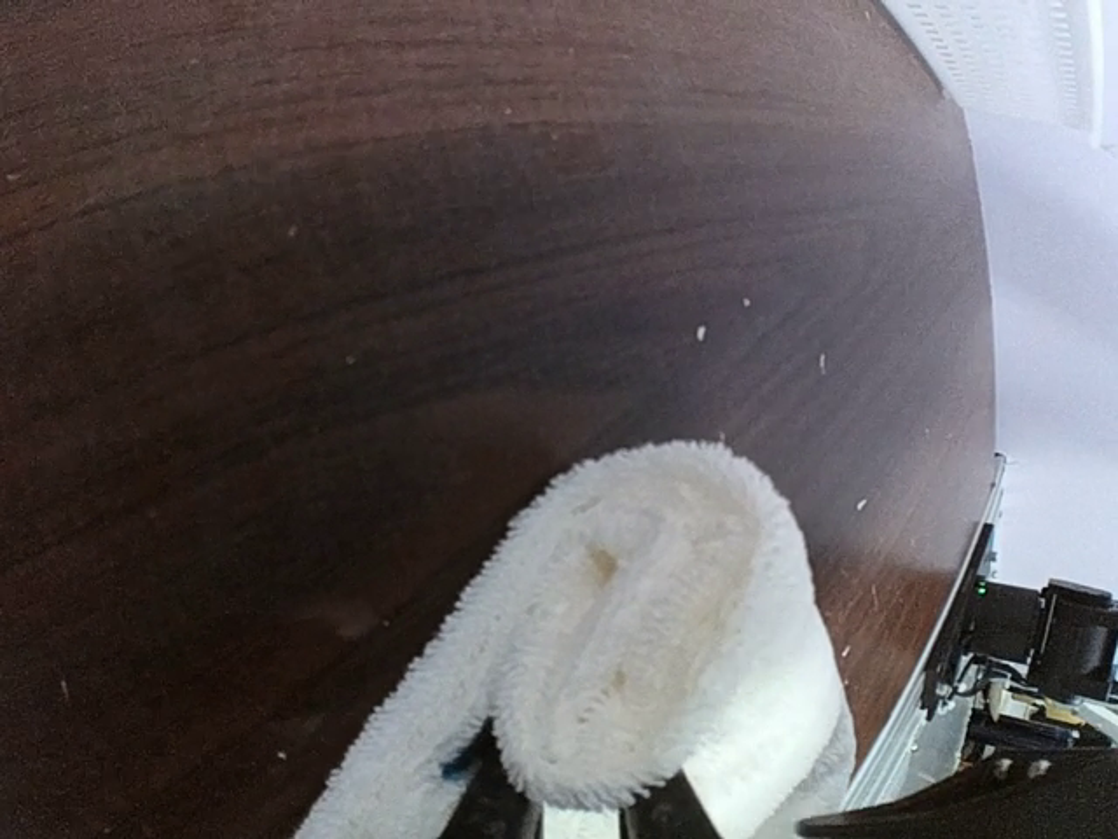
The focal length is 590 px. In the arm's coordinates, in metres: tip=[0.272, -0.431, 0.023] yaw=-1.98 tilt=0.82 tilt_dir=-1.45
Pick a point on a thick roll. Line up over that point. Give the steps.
Thick roll: pixel (650, 623)
Going straight down, the gripper lands at: (525, 710)
Gap right in the picture ~ 0.000 m
Gap up in the picture ~ 0.026 m
Picture right, in the arm's axes = (cos(yaw), sin(yaw)) = (cos(-1.98), sin(-1.98)) = (-0.398, -0.917)
Picture up, in the arm's axes = (-sin(yaw), cos(yaw)) = (0.917, -0.398)
Move = gap right * picture right + gap up * picture up = 0.000 * (-0.398, -0.917) + 0.026 * (0.917, -0.398) = (0.024, -0.010) m
New position = tip + move = (0.272, -0.431) + (0.024, -0.010) = (0.296, -0.441) m
Length of the move = sqrt(0.024**2 + (-0.010)**2) = 0.026 m
Lined up already (within 0.02 m)? 0.026 >= 0.02, so no
